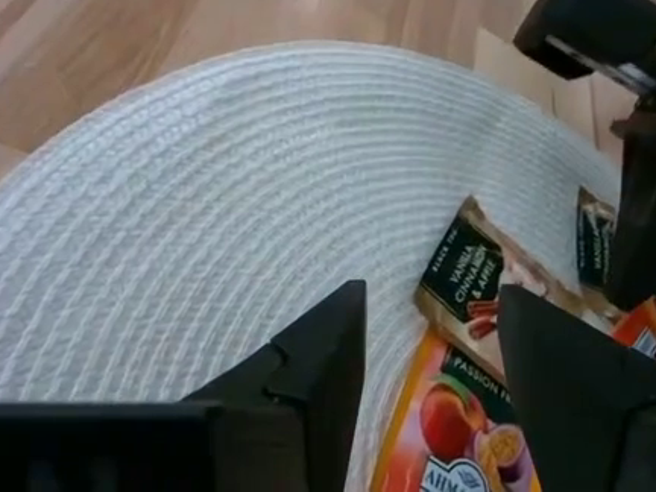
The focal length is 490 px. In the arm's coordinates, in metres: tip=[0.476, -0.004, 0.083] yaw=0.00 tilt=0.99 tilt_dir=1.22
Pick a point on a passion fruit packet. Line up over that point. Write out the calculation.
Passion fruit packet: pixel (457, 419)
Spot straight below the gripper: (333, 379)
Error right in the image ≈ 0.045 m
Error up in the image ≈ -0.009 m
Image right, in the arm's axes = (cos(yaw), sin(yaw)) = (cos(0.00), sin(0.00)) = (1.000, 0.000)
Image up, in the arm's axes = (-sin(yaw), cos(yaw)) = (0.000, 1.000)
Move = error right × image right + error up × image up = 0.045 × (1.000, 0.000) + (-0.009) × (0.000, 1.000) = (0.045, -0.009) m
Goal = tip + move = (0.476, -0.004) + (0.045, -0.009) = (0.521, -0.013) m
Distance to move = √(0.045² + (-0.009)²) = 0.046 m
Lined up before moving (within 0.02 m)? 0.046 ≥ 0.02, so no
